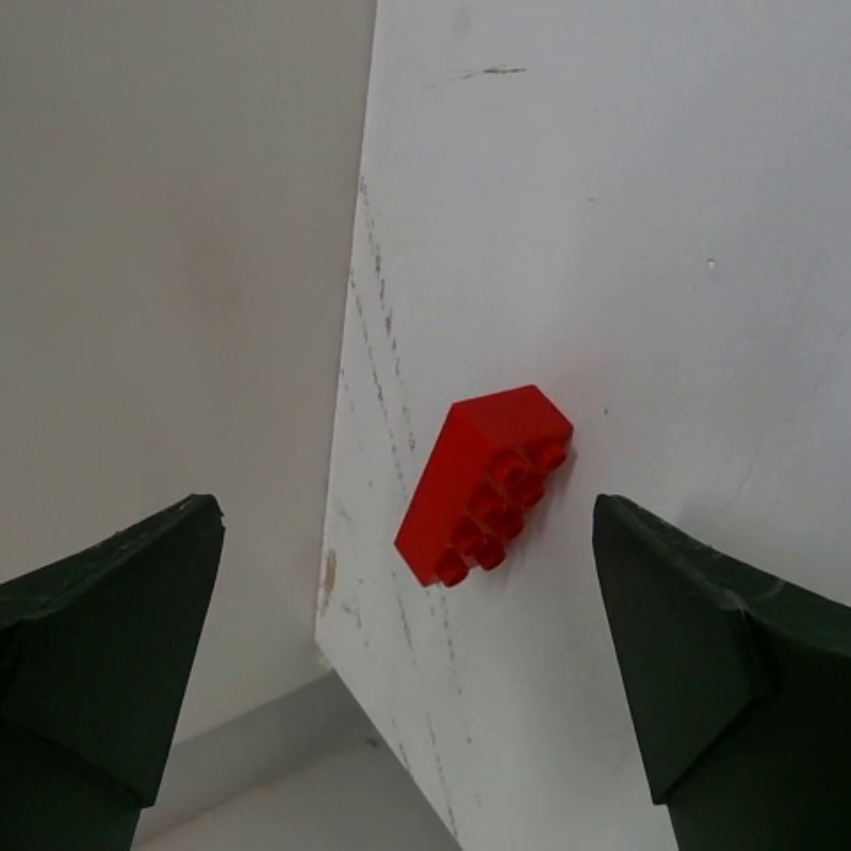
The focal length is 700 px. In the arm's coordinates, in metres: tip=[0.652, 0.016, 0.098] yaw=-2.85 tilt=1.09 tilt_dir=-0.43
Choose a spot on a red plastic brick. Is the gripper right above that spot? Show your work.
Red plastic brick: at (504, 442)
Where the gripper would land: (614, 455)
Error right in the image ≈ -0.014 m
Error up in the image ≈ 0.004 m
Image right, in the arm's axes = (cos(yaw), sin(yaw)) = (cos(-2.85), sin(-2.85)) = (-0.958, -0.287)
Image up, in the arm's axes = (-sin(yaw), cos(yaw)) = (0.287, -0.958)
Move = error right × image right + error up × image up = -0.014 × (-0.958, -0.287) + 0.004 × (0.287, -0.958) = (0.015, 0.000) m
Goal = tip + move = (0.652, 0.016) + (0.015, 0.000) = (0.667, 0.016) m
Distance to move = √(0.015² + 0.000²) = 0.015 m
Lined up (within 0.02 m)? 0.015 < 0.02, so yes
